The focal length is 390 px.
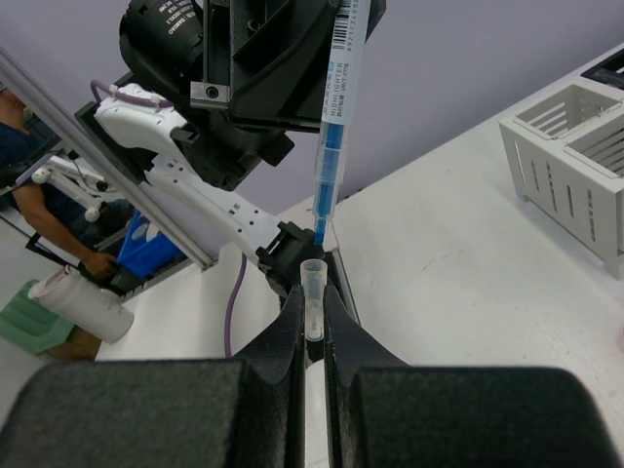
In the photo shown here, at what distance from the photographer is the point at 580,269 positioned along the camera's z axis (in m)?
0.43

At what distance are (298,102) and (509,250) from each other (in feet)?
1.41

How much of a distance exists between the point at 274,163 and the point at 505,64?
60.8 cm

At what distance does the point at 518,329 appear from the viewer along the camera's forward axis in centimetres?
42.4

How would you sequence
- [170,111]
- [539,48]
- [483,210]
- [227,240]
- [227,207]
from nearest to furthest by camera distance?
[170,111] < [227,207] < [483,210] < [539,48] < [227,240]

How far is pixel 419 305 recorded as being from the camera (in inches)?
20.18

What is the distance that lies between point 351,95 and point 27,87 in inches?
28.01

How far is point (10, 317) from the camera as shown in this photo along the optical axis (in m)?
2.05

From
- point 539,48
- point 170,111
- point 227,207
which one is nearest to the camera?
point 170,111

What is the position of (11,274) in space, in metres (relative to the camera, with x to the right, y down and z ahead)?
(-1.896, 0.212, 2.327)

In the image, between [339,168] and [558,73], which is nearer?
[339,168]

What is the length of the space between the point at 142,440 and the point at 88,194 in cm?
157.5

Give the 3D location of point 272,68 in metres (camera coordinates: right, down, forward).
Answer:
(-0.017, -0.063, 0.139)

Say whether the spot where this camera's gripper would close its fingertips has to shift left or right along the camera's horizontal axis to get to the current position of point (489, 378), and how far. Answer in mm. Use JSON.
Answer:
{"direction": "right", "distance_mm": 16}

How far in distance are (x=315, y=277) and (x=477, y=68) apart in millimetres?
714

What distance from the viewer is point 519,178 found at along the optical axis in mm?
514

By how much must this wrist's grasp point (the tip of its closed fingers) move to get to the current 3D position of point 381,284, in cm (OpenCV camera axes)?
(9.3, 4.8, 42.2)

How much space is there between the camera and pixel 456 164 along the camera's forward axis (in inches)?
26.39

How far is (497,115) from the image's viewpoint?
703 millimetres

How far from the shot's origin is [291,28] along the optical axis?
140 mm

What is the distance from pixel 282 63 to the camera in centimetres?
13.5

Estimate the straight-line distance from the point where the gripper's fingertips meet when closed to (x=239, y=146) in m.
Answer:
0.18

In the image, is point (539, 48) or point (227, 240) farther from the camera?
point (227, 240)

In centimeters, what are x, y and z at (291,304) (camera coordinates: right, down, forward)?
(-0.9, 2.0, 12.0)

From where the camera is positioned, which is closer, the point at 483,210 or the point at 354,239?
the point at 483,210

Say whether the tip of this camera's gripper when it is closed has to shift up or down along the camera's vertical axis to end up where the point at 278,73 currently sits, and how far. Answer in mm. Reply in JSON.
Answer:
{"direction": "up", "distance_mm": 79}

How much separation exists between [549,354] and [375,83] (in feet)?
1.71
